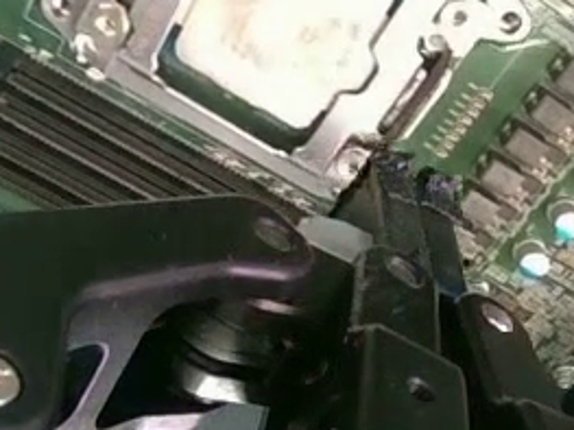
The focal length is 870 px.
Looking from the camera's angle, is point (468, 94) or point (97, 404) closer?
point (97, 404)

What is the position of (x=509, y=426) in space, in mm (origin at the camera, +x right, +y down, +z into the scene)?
(26, 24, 97)

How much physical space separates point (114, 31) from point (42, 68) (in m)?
0.023

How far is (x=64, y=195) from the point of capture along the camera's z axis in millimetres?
240

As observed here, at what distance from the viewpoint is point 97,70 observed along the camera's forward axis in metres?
0.219

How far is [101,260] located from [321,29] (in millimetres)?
127

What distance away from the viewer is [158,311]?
0.316 ft

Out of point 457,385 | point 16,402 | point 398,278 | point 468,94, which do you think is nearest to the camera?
point 16,402

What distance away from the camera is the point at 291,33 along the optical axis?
20.6cm

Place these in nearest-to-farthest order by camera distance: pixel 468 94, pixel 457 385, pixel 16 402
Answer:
pixel 16 402 < pixel 457 385 < pixel 468 94

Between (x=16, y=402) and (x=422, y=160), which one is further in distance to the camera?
(x=422, y=160)

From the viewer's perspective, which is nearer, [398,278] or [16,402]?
[16,402]

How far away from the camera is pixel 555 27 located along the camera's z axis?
0.207 meters

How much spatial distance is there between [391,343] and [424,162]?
136 millimetres

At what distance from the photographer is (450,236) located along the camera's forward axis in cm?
14.4

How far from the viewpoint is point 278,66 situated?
0.210 metres

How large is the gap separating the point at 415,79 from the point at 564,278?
0.246 ft

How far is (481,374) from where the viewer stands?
0.354 ft

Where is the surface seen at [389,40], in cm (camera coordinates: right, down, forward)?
(2.4, -4.1, 20.5)

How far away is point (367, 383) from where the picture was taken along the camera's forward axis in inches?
3.44

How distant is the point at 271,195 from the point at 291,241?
12.4cm

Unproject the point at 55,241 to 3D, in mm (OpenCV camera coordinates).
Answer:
(-23, 3, 90)

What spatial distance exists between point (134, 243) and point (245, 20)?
120 millimetres
